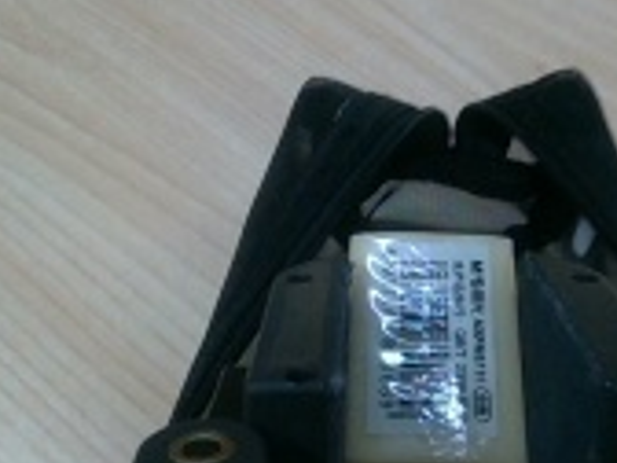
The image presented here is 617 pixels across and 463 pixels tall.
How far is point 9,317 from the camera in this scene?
0.22 meters

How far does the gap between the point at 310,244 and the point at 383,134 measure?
37 mm

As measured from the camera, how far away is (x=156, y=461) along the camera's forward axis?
0.227ft

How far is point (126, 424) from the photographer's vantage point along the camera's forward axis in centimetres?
20.0

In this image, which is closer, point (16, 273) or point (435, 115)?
point (435, 115)

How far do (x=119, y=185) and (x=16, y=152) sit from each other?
0.04 m

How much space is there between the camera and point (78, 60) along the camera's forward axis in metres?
0.26

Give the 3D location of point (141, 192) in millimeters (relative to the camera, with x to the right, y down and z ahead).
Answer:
(-48, -11, 235)

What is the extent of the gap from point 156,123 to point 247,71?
0.03 metres

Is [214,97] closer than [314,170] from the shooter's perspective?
No

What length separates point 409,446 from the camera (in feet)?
0.29

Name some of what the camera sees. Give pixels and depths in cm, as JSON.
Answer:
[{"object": "black pencil case", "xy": [314, 181], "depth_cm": 15.1}, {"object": "white eraser", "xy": [431, 358], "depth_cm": 9.4}]

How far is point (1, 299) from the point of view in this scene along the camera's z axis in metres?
0.22

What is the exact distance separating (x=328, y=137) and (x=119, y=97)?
0.380 ft

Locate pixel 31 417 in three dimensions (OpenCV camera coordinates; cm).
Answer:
(-7.0, 4.7, 20.4)

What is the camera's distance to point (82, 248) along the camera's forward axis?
22.8 centimetres

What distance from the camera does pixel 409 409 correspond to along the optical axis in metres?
0.09

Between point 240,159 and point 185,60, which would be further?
point 185,60
